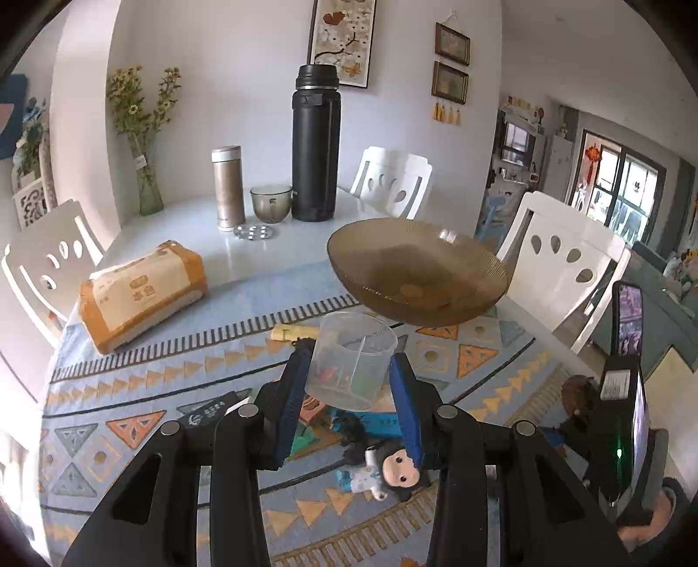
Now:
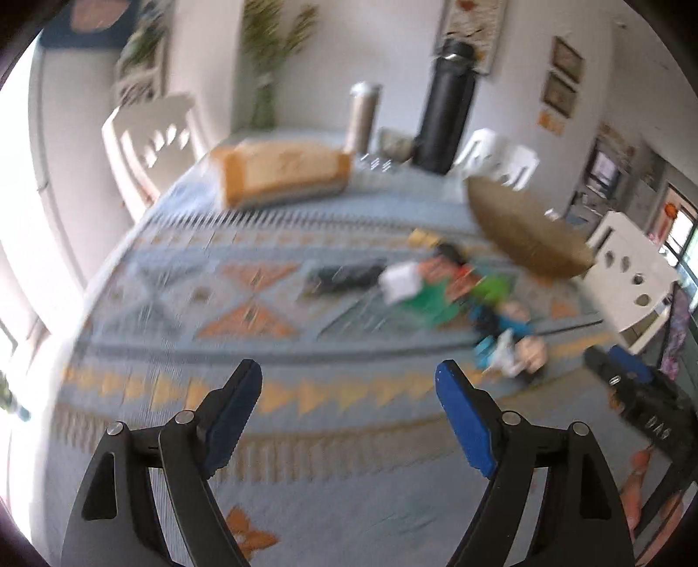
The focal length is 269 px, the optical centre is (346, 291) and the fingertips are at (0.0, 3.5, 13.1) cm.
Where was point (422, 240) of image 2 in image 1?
[283, 339]
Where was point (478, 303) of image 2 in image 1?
[338, 418]
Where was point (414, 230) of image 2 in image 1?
[271, 332]
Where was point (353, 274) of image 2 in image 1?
[208, 412]
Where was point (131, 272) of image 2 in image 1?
[52, 437]
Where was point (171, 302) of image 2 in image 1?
[84, 467]
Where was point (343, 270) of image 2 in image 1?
[199, 409]
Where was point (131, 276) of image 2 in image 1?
[53, 441]
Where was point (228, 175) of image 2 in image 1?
[90, 326]
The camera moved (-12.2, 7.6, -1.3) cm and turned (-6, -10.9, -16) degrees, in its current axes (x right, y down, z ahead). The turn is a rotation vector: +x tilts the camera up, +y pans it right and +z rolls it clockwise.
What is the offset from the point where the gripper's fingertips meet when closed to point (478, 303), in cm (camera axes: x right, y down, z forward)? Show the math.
In image 1: (338, 418)
Lens distortion: too large to triangulate
Estimated depth ≈ 24.8 cm
Right of the camera ≈ 13.4 cm
Down from the camera ≈ 1.3 cm
Offset = (right, down, depth) - fingertips = (13.4, 1.3, 24.8) - (0.0, 3.5, 13.1) = (13.4, -2.2, 11.7) cm
If I closed now, would that point be between the fingertips? no
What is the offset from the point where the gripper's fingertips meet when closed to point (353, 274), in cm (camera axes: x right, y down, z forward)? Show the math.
In image 1: (208, 412)
Lens distortion: too large to triangulate
Estimated depth ≈ 25.1 cm
Right of the camera = (x - centre x) × depth / focal length = (353 - 346) × 25.1 / 269 = 0.7 cm
Down from the camera = (y - centre y) × depth / focal length = (274 - 291) × 25.1 / 269 = -1.6 cm
Offset = (right, down, depth) - fingertips = (0.7, -1.6, 25.1) - (0.0, 3.5, 13.1) = (0.7, -5.1, 12.0) cm
If I closed now, would that point be between the fingertips? no
